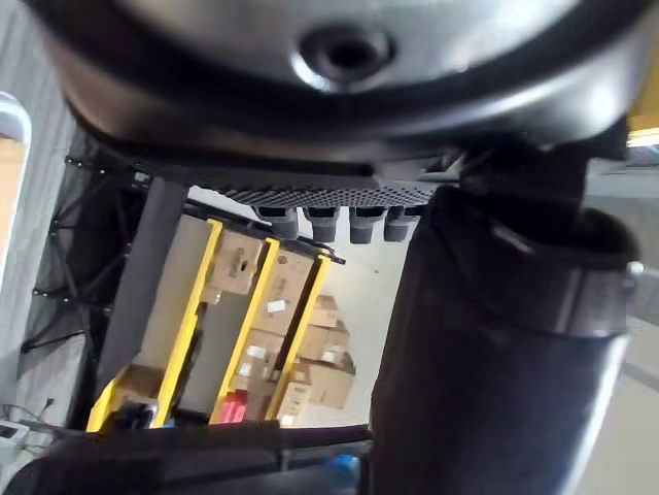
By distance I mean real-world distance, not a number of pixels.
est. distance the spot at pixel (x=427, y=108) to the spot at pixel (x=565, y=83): 1.9 cm.
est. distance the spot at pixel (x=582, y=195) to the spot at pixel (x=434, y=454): 6.1 cm.
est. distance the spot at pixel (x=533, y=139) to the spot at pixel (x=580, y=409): 5.3 cm.
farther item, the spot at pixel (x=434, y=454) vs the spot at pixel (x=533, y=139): The spot at pixel (x=434, y=454).
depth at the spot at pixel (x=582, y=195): 5.3 cm.
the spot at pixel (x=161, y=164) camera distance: 6.0 cm.
